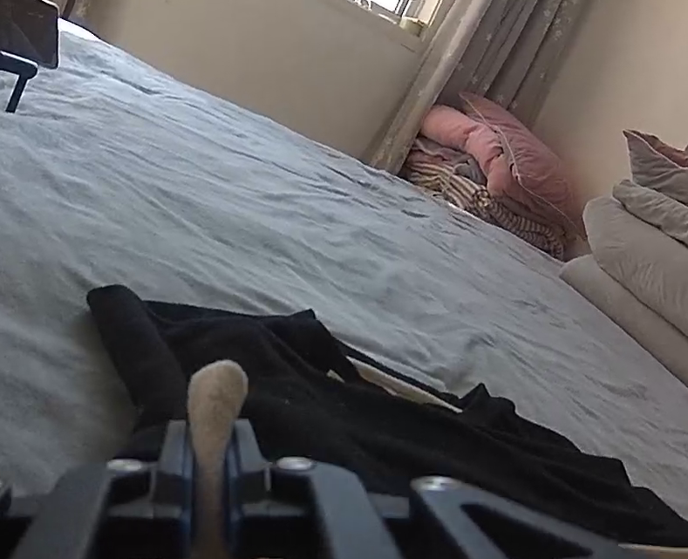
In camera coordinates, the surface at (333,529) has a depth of 0.3 ft.
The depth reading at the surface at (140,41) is 7.3 ft.
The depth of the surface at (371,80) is 8.5 ft.
